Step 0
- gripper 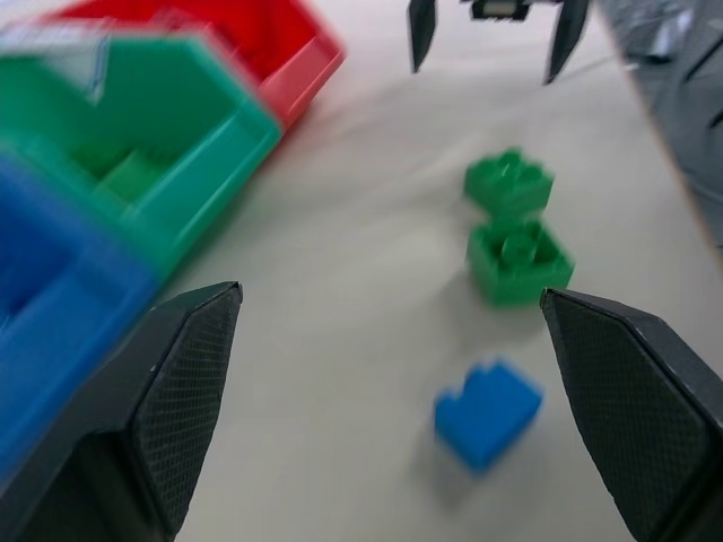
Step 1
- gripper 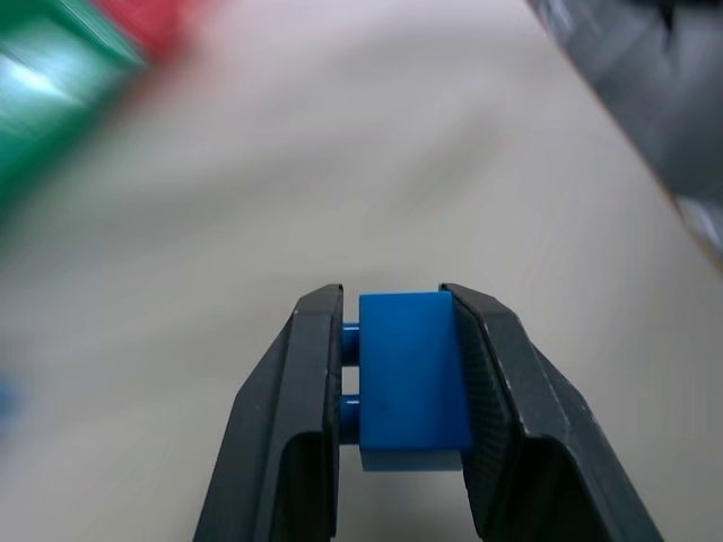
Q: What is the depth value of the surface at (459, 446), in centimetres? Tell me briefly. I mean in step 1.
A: 7.3 centimetres from the camera.
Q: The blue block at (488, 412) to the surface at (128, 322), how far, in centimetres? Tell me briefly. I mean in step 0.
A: Close to 12.9 centimetres.
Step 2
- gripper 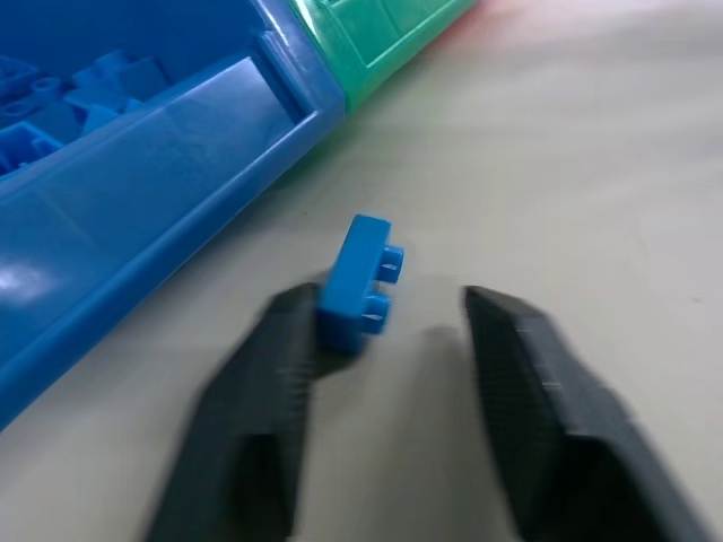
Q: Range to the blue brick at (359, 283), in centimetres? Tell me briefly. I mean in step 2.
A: 10.0 centimetres or so.
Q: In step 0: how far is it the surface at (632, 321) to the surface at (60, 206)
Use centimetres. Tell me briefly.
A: approx 17.8 centimetres
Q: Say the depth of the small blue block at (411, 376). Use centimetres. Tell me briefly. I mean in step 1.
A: 8.0 centimetres, roughly.
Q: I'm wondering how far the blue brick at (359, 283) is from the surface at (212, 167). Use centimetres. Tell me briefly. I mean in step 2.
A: roughly 3.9 centimetres
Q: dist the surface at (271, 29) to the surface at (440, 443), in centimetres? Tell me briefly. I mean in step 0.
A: Best guess: 32.1 centimetres.
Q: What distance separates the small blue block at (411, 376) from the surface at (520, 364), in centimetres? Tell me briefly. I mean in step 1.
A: About 2.0 centimetres, straight-line.
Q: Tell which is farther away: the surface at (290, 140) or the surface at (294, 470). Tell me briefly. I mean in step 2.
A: That would be the surface at (290, 140).
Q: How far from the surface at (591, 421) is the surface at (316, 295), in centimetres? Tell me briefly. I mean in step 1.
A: ~5.0 centimetres
